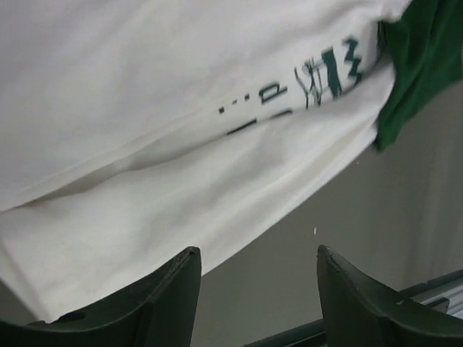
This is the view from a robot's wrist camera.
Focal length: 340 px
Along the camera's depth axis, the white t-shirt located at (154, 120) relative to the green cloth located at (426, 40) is closer.
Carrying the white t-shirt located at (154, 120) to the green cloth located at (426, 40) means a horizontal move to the right in the frame.
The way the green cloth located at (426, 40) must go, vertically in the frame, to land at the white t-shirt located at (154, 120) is down.
